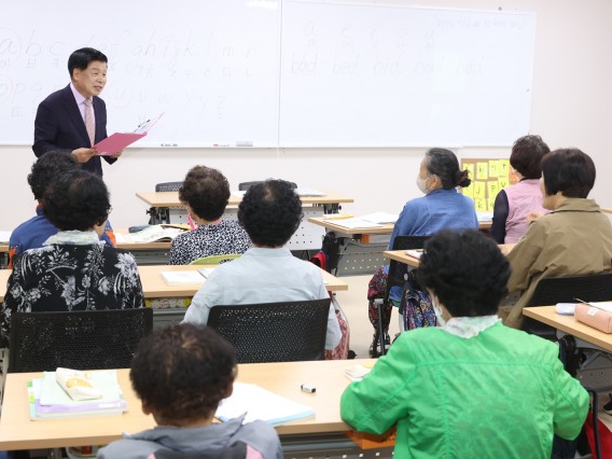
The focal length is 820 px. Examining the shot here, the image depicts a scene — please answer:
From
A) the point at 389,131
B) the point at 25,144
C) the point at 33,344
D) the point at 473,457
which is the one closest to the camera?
the point at 473,457

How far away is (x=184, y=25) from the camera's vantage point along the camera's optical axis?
7.11 m

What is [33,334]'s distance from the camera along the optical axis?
8.27 ft

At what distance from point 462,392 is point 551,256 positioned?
6.24ft

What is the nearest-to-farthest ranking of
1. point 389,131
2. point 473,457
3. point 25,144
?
point 473,457 < point 25,144 < point 389,131

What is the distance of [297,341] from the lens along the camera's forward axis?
2.75 meters

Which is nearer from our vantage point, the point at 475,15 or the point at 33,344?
the point at 33,344

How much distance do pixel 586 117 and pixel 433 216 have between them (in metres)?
5.20

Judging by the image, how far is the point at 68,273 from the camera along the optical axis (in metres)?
2.69

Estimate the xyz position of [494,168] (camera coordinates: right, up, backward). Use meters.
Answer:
(1.96, 0.64, -8.56)

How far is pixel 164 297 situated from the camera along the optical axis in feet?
11.1

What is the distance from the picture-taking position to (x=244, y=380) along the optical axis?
2.29 m

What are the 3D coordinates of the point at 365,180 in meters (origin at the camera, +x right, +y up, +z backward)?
(0.59, 0.48, -8.11)

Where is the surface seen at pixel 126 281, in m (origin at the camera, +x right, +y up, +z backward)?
(-0.61, -0.18, -2.78)

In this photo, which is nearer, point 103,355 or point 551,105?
point 103,355

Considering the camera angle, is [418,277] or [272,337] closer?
[418,277]

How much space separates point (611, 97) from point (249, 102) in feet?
13.8

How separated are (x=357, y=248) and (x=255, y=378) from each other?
314 centimetres

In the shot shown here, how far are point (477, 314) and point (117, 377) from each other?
39.4 inches

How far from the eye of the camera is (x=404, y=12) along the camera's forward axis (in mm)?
7926

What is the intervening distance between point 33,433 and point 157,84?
18.3 ft

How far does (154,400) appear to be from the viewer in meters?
1.51

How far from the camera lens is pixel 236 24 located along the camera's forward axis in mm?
7290
